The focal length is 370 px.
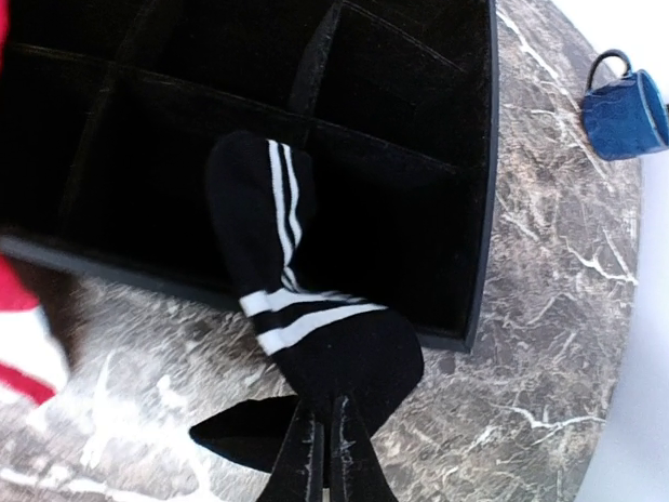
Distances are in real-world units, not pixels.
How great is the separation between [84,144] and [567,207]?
1.217ft

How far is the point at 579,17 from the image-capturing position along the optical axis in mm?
376

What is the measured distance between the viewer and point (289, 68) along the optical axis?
0.198 metres

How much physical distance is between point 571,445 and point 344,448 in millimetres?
365

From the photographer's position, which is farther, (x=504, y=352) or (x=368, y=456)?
(x=504, y=352)

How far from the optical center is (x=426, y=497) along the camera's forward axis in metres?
0.225

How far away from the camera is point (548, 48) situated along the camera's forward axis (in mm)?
327

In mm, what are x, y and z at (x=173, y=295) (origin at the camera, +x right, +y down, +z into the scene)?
(-50, 14, 108)

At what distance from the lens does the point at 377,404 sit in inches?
4.26

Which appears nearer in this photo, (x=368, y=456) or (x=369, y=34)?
(x=368, y=456)

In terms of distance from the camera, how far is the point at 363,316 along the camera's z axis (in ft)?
0.379

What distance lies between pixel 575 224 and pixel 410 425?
0.811 ft

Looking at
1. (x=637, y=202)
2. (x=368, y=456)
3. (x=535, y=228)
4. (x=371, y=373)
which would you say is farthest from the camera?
(x=637, y=202)

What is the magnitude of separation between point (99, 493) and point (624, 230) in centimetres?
55.1

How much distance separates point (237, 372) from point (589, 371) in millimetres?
348

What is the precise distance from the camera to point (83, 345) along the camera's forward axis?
15.5cm

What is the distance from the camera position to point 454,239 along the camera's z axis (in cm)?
16.6

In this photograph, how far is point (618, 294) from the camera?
34.2 centimetres

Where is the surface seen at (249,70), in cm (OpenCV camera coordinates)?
(-4.9, -10.4, 19.3)

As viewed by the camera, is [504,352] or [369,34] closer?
[369,34]

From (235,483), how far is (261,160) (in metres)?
0.177

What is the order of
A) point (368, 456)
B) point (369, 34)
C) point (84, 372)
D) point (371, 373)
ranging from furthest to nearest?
point (369, 34) → point (84, 372) → point (371, 373) → point (368, 456)

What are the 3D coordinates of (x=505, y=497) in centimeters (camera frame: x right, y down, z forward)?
(15.5, 21.9, 25.8)
